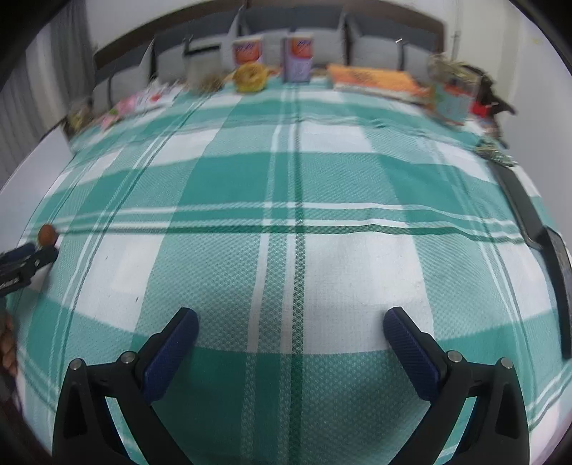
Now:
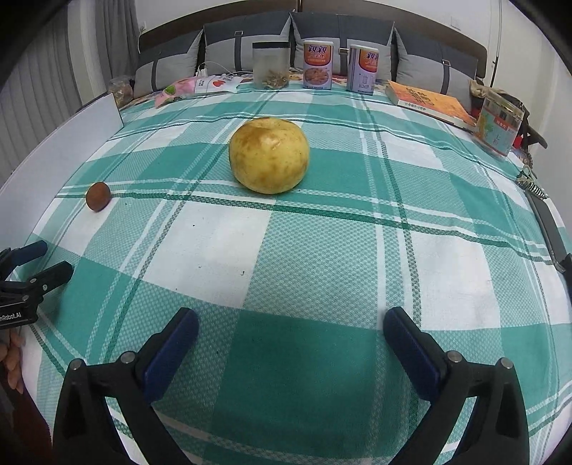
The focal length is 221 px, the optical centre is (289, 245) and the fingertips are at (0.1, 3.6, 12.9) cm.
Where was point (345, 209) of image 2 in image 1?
[232, 221]
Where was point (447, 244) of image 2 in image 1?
[355, 244]
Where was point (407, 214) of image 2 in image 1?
[306, 214]
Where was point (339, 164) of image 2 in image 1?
[241, 169]
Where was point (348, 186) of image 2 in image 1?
[242, 193]
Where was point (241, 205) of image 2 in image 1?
[143, 232]
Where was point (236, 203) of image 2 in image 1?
[139, 230]
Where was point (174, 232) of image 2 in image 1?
[94, 266]
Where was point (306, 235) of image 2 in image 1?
[187, 257]
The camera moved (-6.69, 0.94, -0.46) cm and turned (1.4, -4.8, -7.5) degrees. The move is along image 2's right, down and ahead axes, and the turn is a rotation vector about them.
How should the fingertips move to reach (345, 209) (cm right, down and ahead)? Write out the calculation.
Match in image 1: (232, 221)
Lens distortion: small
Corrected for the turn = (232, 221) rotated by (-1.4, 4.8, 7.5) degrees = (255, 221)
Shift in x = 255 − 345 = -90 px
Pixels from centre = 255 − 289 = -34 px
Depth = (focal length × move right − pixels from centre × move ahead) / shift = (221 × (-6.69) − (-34) × (-0.46)) / (-90) = (-1478.49 − 15.64) / (-90) = -1494.13 / (-90) = 16.6 cm
Right of the camera ≈ 4.4 cm
Down from the camera ≈ -2.9 cm
Offset = (right, down, depth) − fingertips = (4.4, -2.9, 16.6) − (0.1, 3.6, 12.9) = (4.3, -6.5, 3.7) cm
Is that point where the fingertips would close? no
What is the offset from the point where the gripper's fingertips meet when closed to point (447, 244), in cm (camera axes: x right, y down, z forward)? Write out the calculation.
Match in image 1: (355, 244)
Lens distortion: too large to triangulate
Estimated depth ≈ 13.8 cm
Right of the camera ≈ 12.1 cm
Down from the camera ≈ -0.1 cm
Offset = (right, down, depth) − fingertips = (12.1, -0.1, 13.8) − (0.1, 3.6, 12.9) = (12.0, -3.7, 0.9) cm
Is that point where the fingertips would close? no
